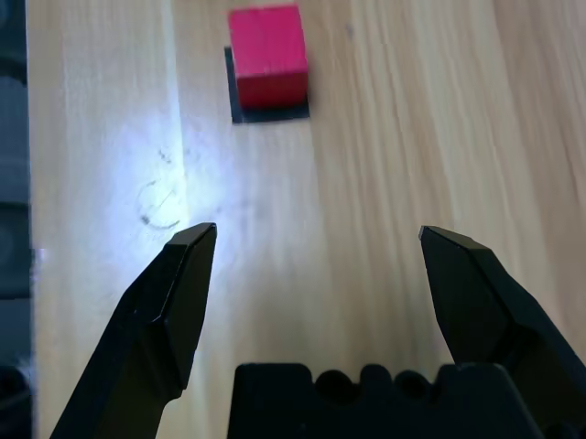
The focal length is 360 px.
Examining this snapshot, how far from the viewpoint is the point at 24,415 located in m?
0.195

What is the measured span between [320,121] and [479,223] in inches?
4.74

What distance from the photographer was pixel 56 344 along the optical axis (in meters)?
0.201

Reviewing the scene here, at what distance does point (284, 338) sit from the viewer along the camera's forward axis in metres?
0.209

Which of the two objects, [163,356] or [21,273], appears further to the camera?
[21,273]

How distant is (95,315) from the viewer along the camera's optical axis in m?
0.205

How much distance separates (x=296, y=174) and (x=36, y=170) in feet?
0.516

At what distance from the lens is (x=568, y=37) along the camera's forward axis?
25.1 centimetres

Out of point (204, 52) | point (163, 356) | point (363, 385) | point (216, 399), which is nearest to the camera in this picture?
point (363, 385)

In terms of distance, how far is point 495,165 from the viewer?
23.4 cm

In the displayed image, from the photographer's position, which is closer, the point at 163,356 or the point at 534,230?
the point at 163,356

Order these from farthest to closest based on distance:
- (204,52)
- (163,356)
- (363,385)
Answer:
(204,52)
(163,356)
(363,385)

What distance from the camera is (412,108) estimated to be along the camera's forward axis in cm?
23.7

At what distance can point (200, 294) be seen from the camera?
108 mm

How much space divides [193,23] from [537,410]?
0.261 m

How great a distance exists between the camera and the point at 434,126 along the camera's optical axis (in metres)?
0.236

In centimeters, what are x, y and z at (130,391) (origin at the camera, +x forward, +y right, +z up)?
(7.0, -3.1, -3.4)

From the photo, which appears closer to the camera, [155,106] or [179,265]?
[179,265]

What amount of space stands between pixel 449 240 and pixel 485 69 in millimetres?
193

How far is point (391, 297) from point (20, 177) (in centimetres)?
23.4

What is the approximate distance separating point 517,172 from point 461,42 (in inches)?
3.84

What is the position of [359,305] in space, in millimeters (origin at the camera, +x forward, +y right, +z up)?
(215, 42, -52)

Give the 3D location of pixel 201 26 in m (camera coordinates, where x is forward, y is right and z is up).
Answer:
(0.236, -0.057, 0.127)
